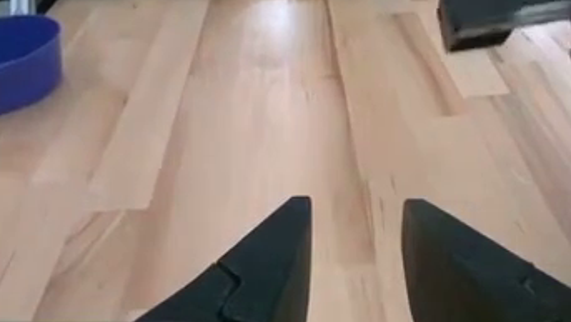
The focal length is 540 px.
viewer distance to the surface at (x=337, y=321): 11 in
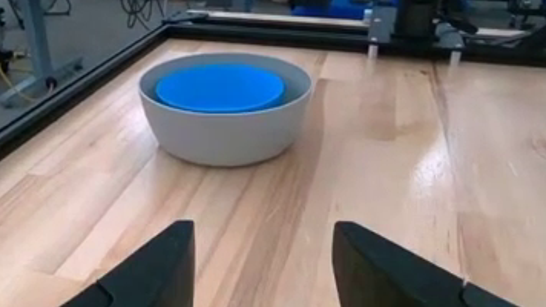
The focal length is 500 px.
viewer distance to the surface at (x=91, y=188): 16 in
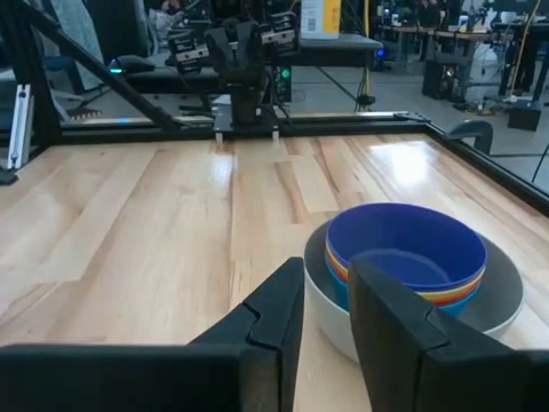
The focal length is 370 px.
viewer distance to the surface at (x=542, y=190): 19 in
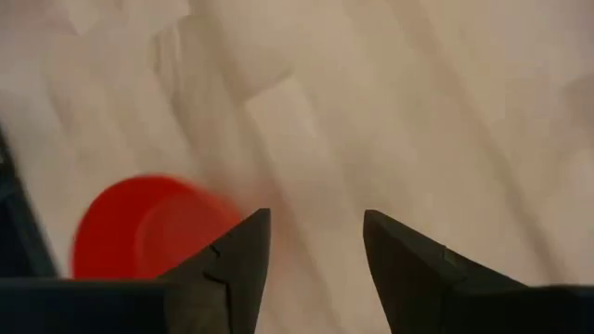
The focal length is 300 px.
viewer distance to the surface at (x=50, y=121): 9 in
